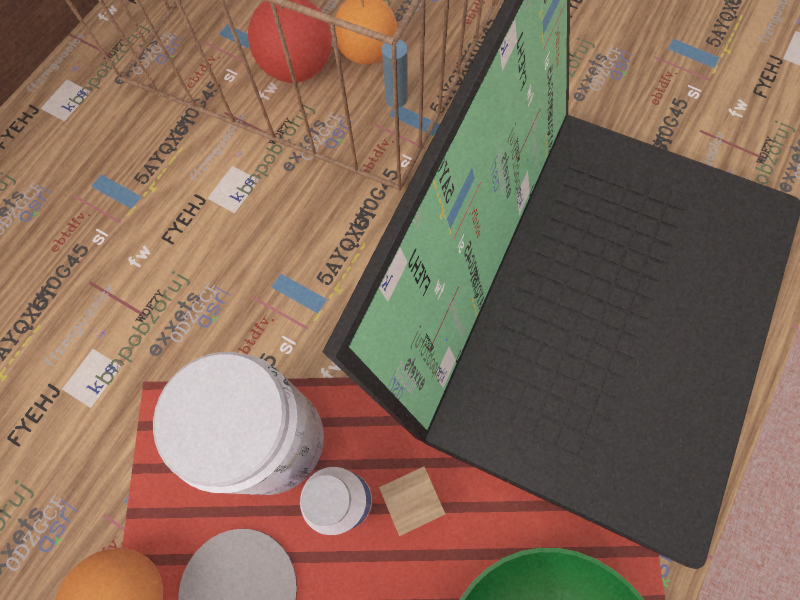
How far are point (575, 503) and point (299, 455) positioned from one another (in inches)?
8.63

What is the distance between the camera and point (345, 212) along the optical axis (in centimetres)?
55.5

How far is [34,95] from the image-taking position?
23.87 inches

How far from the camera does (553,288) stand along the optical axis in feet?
1.676

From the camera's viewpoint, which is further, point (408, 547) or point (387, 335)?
point (408, 547)

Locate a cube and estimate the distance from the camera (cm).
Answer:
[412, 501], 43.2 cm

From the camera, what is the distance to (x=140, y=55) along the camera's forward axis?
0.617 m

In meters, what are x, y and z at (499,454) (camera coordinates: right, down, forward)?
(0.080, 0.124, 0.467)

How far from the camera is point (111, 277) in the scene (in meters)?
0.538

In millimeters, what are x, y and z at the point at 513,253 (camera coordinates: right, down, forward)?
(102, -42, 523)

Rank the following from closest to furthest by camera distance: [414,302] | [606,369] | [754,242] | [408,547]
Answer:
[414,302] → [408,547] → [606,369] → [754,242]

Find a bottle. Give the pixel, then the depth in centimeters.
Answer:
(335,501), 36.1 centimeters

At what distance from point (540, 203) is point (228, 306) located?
0.301 metres

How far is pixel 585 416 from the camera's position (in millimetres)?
474

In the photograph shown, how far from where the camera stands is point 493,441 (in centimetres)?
47.0

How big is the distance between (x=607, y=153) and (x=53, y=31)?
585mm

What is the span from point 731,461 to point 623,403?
0.092m

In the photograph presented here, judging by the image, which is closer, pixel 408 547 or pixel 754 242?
pixel 408 547

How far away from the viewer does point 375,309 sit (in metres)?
0.309
